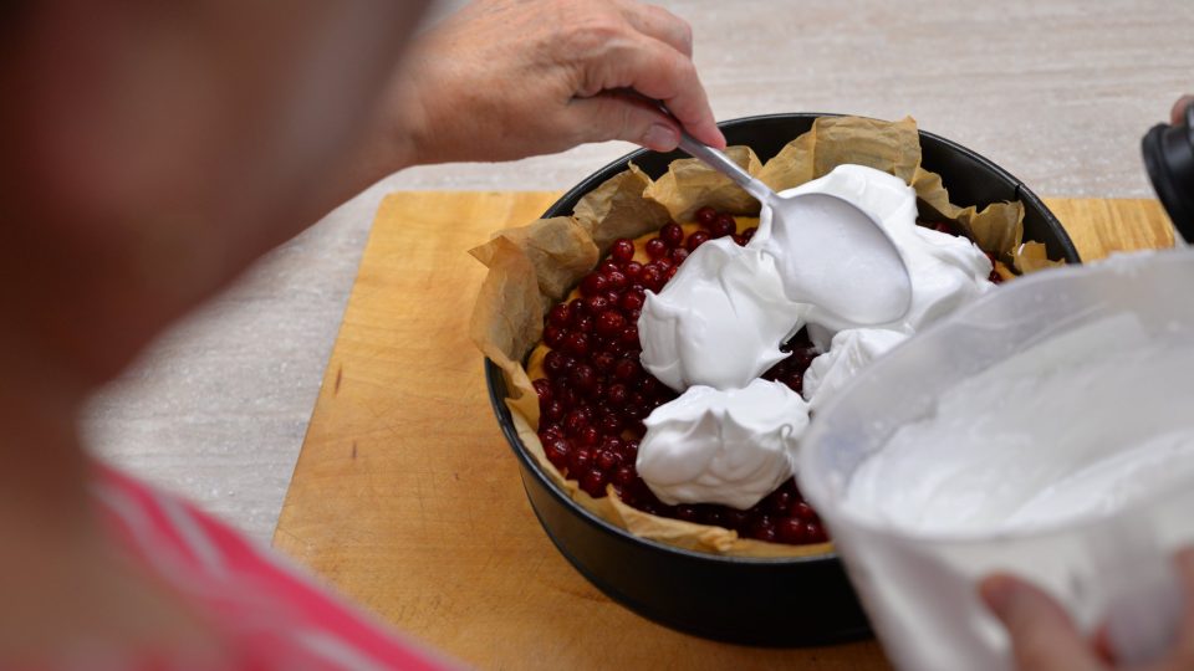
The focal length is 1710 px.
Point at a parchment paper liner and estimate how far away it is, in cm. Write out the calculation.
Location: (679, 196)
Endpoints: (495, 360), (918, 167)
Size in pixels = √((918 − 495)² + (360 − 167)²) = 465 px
True size ≈ 22.0 cm
Depth = focal length × true size / size in pixels = 1710 × 22.0 / 465 = 80.9 cm
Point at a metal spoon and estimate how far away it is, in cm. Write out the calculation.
Location: (825, 247)
Endpoints: (661, 106), (904, 312)
Size in pixels = √((904 − 661)² + (312 − 106)²) = 319 px
True size ≈ 14.2 cm
Depth = focal length × true size / size in pixels = 1710 × 14.2 / 319 = 76.1 cm
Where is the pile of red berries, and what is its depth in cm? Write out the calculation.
Location: (628, 394)
Endpoints: (586, 277), (745, 536)
Size in pixels = √((745 − 586)² + (536 − 277)²) = 304 px
True size ≈ 13.7 cm
Depth = focal length × true size / size in pixels = 1710 × 13.7 / 304 = 77.1 cm
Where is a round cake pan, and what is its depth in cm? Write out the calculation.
Location: (739, 580)
Endpoints: (659, 620), (923, 133)
Size in pixels = √((923 − 659)² + (620 − 133)²) = 554 px
True size ≈ 22.7 cm
Depth = focal length × true size / size in pixels = 1710 × 22.7 / 554 = 70.1 cm
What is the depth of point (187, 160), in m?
0.401
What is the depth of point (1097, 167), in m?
0.952
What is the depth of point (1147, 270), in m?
0.589
